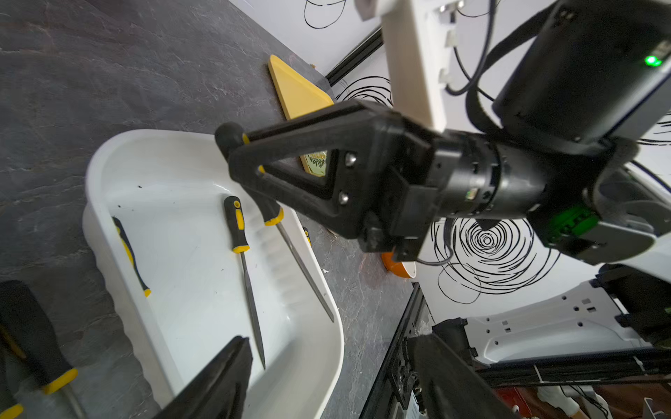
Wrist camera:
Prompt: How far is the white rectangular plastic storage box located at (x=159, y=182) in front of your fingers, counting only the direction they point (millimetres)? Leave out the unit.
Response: 140

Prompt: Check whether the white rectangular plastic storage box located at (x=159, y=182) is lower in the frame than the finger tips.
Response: no

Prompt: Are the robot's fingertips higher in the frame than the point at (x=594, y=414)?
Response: yes

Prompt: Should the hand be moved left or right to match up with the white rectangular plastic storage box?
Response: left

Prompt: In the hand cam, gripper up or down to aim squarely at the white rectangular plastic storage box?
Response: up

